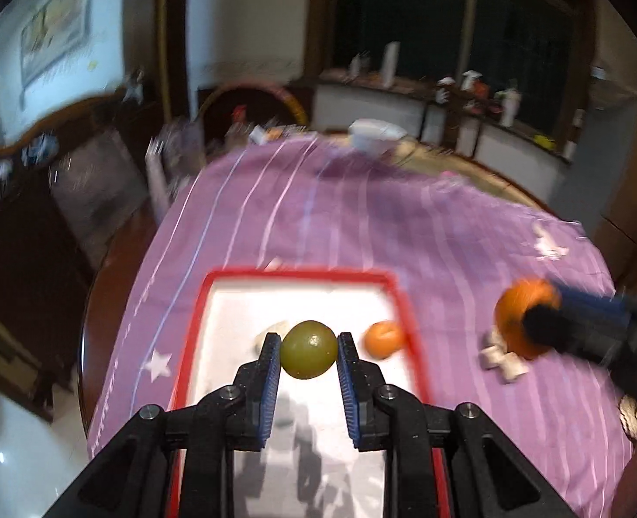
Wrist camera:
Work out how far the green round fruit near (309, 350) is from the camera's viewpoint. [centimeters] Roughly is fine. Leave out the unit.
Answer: 10
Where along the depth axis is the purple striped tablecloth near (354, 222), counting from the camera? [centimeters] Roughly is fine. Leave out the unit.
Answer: 37
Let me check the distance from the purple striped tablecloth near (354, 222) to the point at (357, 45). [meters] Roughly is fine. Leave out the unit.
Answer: 1.49
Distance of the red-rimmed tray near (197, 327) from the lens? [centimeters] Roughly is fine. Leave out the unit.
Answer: 22
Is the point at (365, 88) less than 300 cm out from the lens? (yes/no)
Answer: yes
